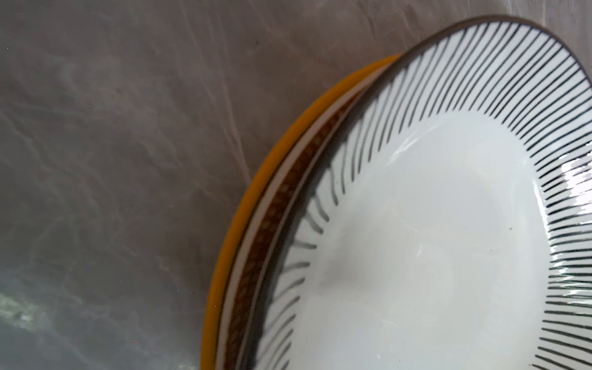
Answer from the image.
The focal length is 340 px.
viewer distance to the spot at pixel (469, 38)	0.108m.
which nearer the spot at pixel (412, 23) or the finely striped plate at (424, 241)	The finely striped plate at (424, 241).
nearer item, the spot at pixel (522, 6) vs the spot at pixel (570, 287)	The spot at pixel (570, 287).
distance the finely striped plate at (424, 241) to the spot at pixel (412, 23)	0.099m.
camera-to-spot at pixel (74, 289) distance	0.120m.
distance camera to the spot at pixel (38, 233)	0.117m.
